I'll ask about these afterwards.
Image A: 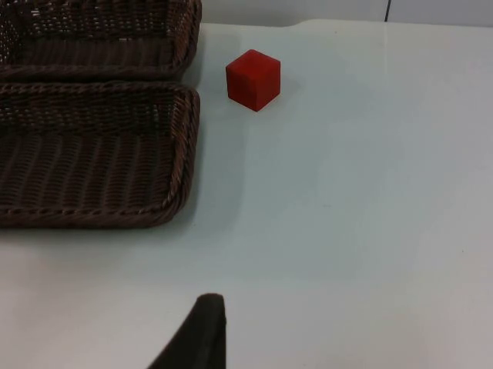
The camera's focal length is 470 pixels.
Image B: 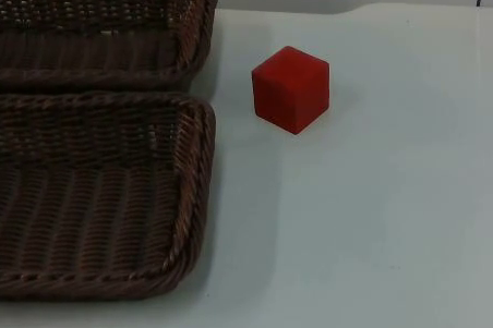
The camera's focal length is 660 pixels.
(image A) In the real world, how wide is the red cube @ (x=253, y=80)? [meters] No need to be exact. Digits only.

0.07

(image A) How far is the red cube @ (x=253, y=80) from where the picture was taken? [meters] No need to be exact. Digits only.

0.56

